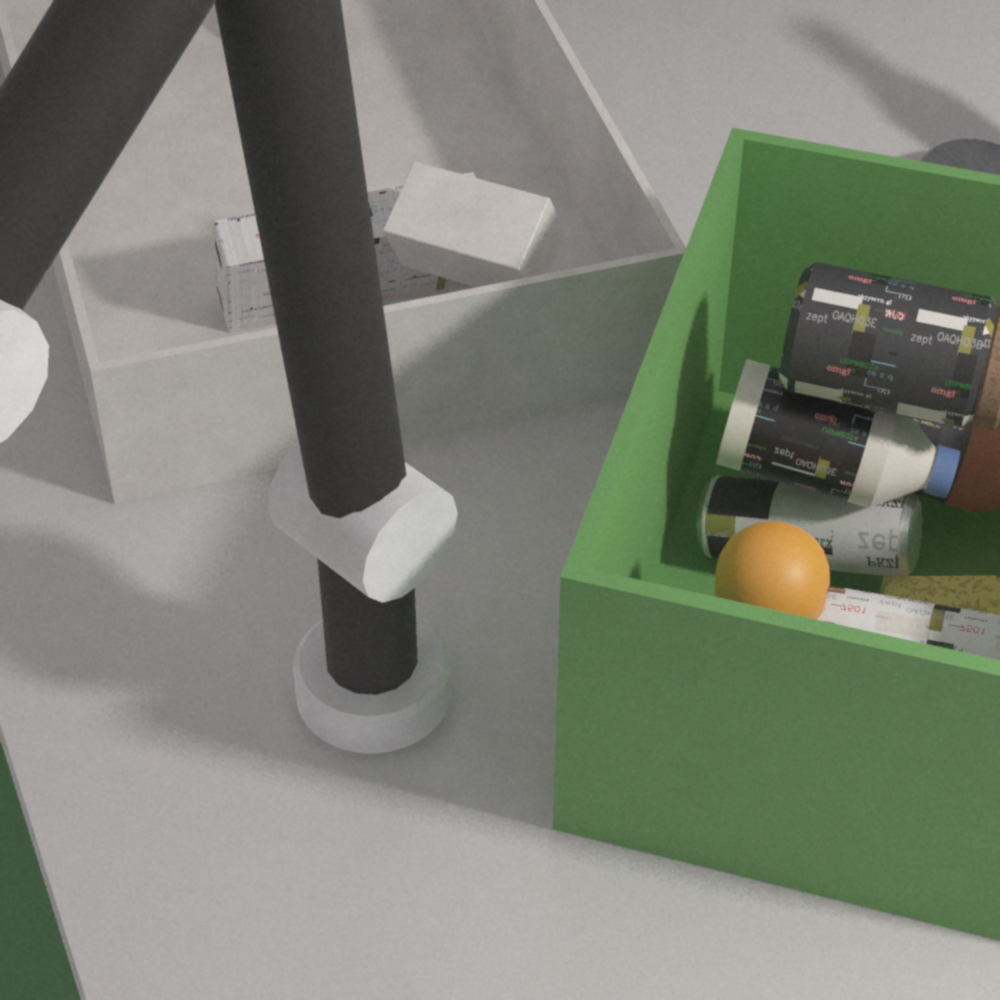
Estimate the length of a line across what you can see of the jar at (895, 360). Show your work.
Real size ≈ 7.6 cm
Opposite edges: (885, 412), (911, 281)
Size in the image = √((911 − 885)² + (412 − 281)²) = 134 px
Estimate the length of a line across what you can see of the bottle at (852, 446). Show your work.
Real size ≈ 14.0 cm
Opposite edges: (730, 411), (954, 475)
Size in the image = √((954 − 730)² + (475 − 411)²) = 233 px
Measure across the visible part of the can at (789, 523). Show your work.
Real size ≈ 13.9 cm
Opposite edges: (697, 515), (921, 536)
Size in the image = √((921 − 697)² + (536 − 515)²) = 225 px
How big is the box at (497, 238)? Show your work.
Real size ≈ 11.5 cm
Opposite edges: (392, 209), (556, 254)
Size in the image = √((556 − 392)² + (254 − 209)²) = 170 px
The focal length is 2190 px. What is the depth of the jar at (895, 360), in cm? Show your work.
Distance = focal length × real size ÷ size in the image = 2190 × 7.6 ÷ 134 = 124.2 cm
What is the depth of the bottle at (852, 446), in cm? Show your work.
Distance = focal length × real size ÷ size in the image = 2190 × 14.0 ÷ 233 = 131.6 cm
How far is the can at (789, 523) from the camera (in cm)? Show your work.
Distance = focal length × real size ÷ size in the image = 2190 × 13.9 ÷ 225 = 135.3 cm
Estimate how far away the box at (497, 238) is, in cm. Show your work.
Distance = focal length × real size ÷ size in the image = 2190 × 11.5 ÷ 170 = 148.1 cm
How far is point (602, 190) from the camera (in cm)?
159.5
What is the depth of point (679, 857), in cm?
125.8
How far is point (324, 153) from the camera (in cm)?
99.8
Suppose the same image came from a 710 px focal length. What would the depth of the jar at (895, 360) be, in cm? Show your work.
Distance = focal length × real size ÷ size in the image = 710 × 7.6 ÷ 134 = 40.3 cm
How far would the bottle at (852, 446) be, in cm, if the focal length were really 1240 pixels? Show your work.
Distance = focal length × real size ÷ size in the image = 1240 × 14.0 ÷ 233 = 74.5 cm
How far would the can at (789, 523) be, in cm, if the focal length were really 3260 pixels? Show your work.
Distance = focal length × real size ÷ size in the image = 3260 × 13.9 ÷ 225 = 201.4 cm
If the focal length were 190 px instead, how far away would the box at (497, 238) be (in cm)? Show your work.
Distance = focal length × real size ÷ size in the image = 190 × 11.5 ÷ 170 = 12.9 cm
